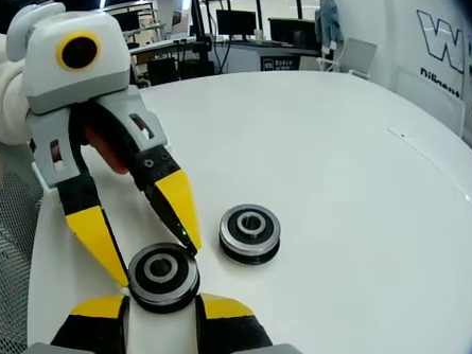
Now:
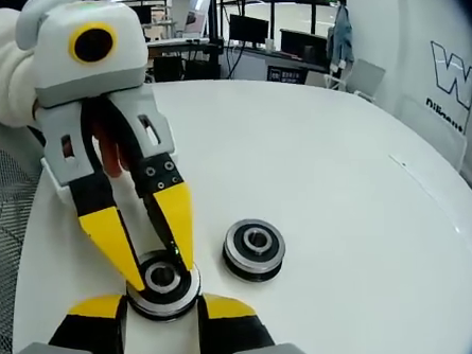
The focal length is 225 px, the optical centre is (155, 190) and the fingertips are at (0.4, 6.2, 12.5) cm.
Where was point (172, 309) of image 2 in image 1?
[172, 297]
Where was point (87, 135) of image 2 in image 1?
[75, 139]
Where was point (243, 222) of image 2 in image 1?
[236, 208]
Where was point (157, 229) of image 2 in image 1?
[161, 216]
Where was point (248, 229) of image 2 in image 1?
[241, 214]
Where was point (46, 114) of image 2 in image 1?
[37, 121]
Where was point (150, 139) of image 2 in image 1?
[143, 134]
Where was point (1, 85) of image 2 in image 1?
out of view
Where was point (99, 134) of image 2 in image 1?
[92, 136]
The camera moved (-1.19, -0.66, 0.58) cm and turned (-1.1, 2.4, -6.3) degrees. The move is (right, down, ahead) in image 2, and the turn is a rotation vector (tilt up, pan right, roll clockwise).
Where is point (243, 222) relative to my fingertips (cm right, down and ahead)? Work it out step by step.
In image 1: (236, 208)
Lens distortion: small
Without the rotation = (236, 208) rotated by (1.1, -2.4, 6.3) degrees = (223, 212)
Disparity in x = 223 - 243 = -20 px
Pixels from centre = 223 - 155 = 68 px
Depth = (focal length · move right - pixels from centre · move ahead) / disparity = (225 · (-1.19) - 68 · 0.58) / (-20) = (-267.75 - 39.44) / (-20) = -307.19 / (-20) = 15.4 cm
Right of the camera ≈ 6.3 cm
Down from the camera ≈ 2.3 cm
Offset = (right, down, depth) - fingertips = (6.3, 2.3, 15.4) - (0.4, 6.2, 12.5) = (5.9, -3.9, 2.9) cm
If I closed now, would that point be between the fingertips? no
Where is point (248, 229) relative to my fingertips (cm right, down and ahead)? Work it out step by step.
In image 1: (241, 214)
Lens distortion: too large to triangulate
Depth by eye ≈ 13.6 cm
Right of the camera ≈ 6.0 cm
Down from the camera ≈ 2.5 cm
Offset = (right, down, depth) - fingertips = (6.0, 2.5, 13.6) - (0.4, 6.2, 12.5) = (5.6, -3.7, 1.1) cm
If I closed now, would that point be between the fingertips? no
